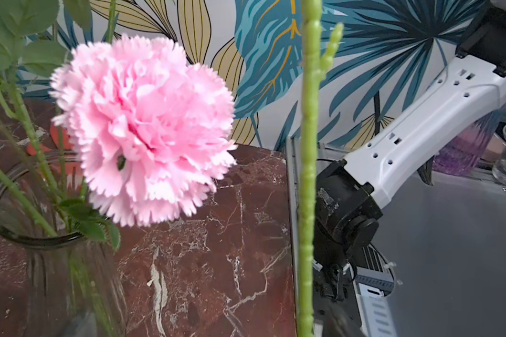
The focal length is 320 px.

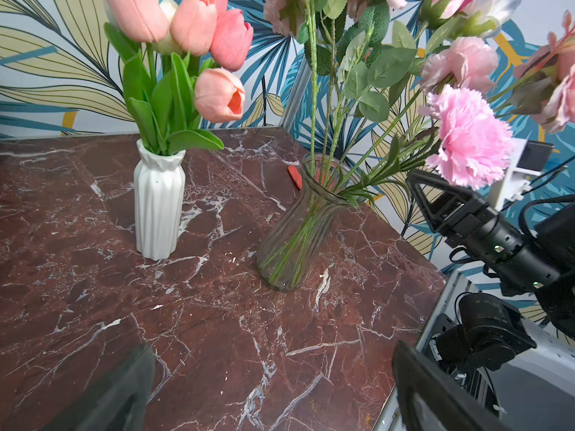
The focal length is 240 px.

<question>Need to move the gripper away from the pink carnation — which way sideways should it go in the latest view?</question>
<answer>Left</answer>
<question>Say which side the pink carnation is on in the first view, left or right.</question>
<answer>Left</answer>
